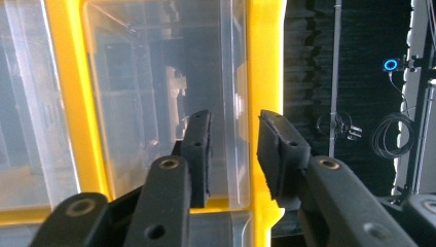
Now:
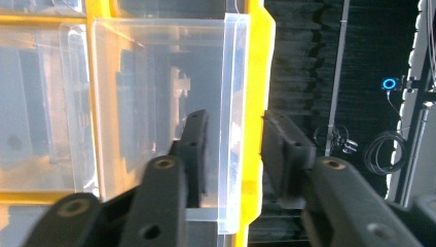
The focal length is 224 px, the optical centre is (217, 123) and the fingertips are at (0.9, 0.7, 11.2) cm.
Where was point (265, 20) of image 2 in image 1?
out of view
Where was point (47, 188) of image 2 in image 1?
[30, 204]
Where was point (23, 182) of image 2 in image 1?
[1, 199]
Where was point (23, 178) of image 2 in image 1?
[1, 195]
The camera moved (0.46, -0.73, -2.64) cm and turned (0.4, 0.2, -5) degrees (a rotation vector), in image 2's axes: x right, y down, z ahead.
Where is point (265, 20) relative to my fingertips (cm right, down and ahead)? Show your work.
In image 1: out of view, so can't triangulate
Depth ≈ 12.8 cm
Right of the camera = (x - centre x) * depth / focal length = (265 - 217) * 12.8 / 224 = 2.7 cm
Down from the camera = (y - centre y) * depth / focal length = (20 - 123) * 12.8 / 224 = -5.9 cm
Offset = (right, down, depth) - fingertips = (2.7, -5.9, 12.8) - (0.9, 0.7, 11.2) = (1.8, -6.6, 1.6) cm
Between the fingers? no
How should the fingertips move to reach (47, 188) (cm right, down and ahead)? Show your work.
In image 1: (30, 204)
Lens distortion: small
Corrected for the turn = (30, 204) rotated by (-0.4, -0.2, 5) degrees = (22, 189)
Disparity in x = 22 - 47 = -25 px
Pixels from centre = 22 - 217 = -195 px
Depth = (focal length * move right - pixels from centre * move ahead) / disparity = (224 * 0.46 - (-195) * (-2.64)) / (-25) = (103.04 - 514.8) / (-25) = -411.76 / (-25) = 16.5 cm
Right of the camera = (x - centre x) * depth / focal length = (47 - 217) * 16.5 / 224 = -12.5 cm
Down from the camera = (y - centre y) * depth / focal length = (188 - 123) * 16.5 / 224 = 4.8 cm
Offset = (right, down, depth) - fingertips = (-12.5, 4.8, 16.5) - (0.9, 0.7, 11.2) = (-13.4, 4.1, 5.3) cm
Between the fingers? no
